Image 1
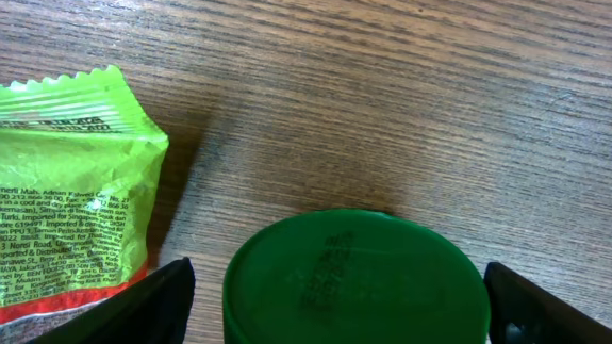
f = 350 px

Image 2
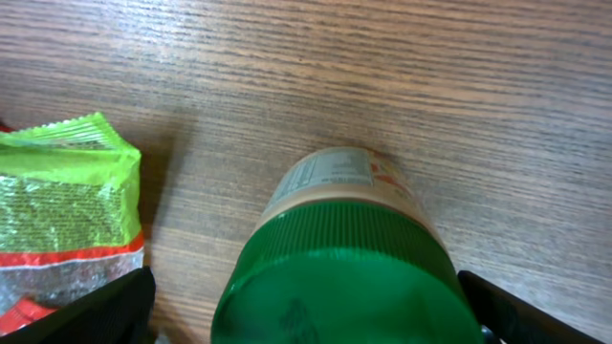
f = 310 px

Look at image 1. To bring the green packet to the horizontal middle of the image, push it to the right.
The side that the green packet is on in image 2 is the left.
